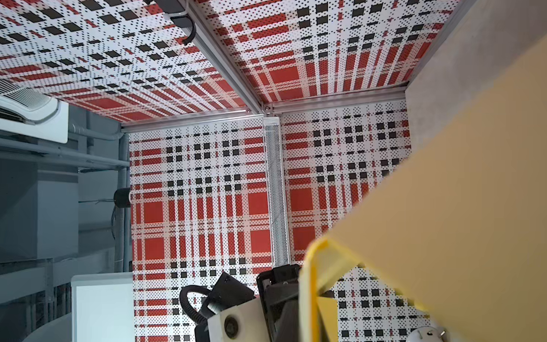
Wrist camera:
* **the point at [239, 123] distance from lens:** 0.87 meters
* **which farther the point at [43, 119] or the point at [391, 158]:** the point at [43, 119]
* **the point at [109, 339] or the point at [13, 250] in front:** the point at [109, 339]
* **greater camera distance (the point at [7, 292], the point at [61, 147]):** the point at [61, 147]
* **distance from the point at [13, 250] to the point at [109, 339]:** 1.73 meters
